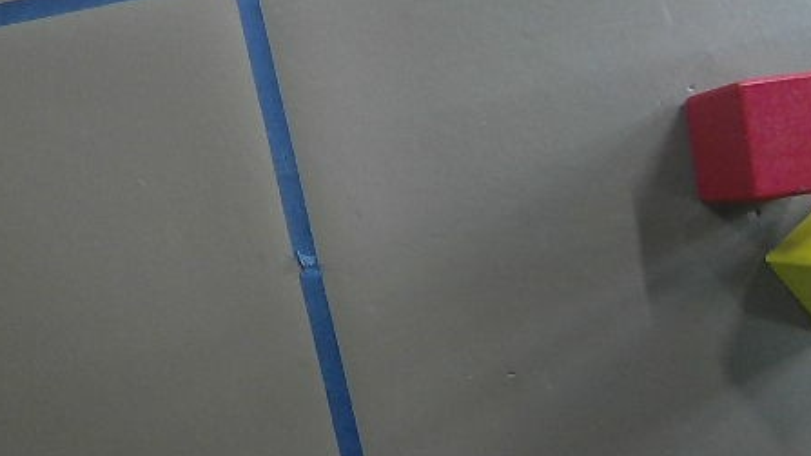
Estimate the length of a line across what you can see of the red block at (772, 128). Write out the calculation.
Actual span ≈ 4.8 cm
Edges: (764, 77), (783, 195)
Apparent span = √((783 − 764)² + (195 − 77)²) = 120 px
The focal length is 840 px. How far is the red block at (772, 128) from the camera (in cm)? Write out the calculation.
Distance = focal length × actual span ÷ apparent span = 840 × 4.8 ÷ 120 = 33.6 cm
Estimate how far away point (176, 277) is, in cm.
36.4
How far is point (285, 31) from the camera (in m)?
0.373
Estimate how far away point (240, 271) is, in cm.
36.6
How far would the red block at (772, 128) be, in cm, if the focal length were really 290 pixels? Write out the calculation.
Distance = focal length × actual span ÷ apparent span = 290 × 4.8 ÷ 120 = 11.6 cm
